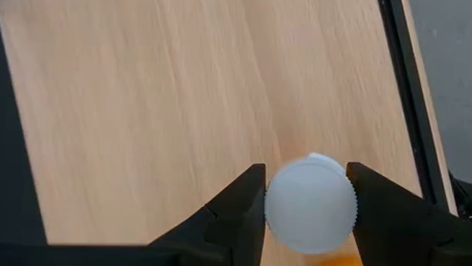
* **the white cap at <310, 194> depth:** 9.4cm
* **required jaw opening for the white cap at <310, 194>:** 2.5cm
